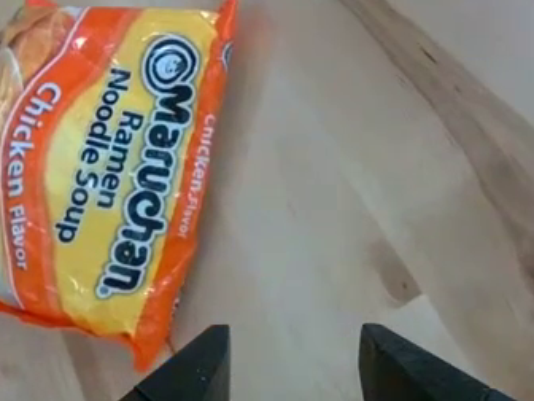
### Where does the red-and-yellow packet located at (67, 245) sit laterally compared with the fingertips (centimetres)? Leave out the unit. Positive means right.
-7.8

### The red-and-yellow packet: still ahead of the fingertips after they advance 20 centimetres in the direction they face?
no

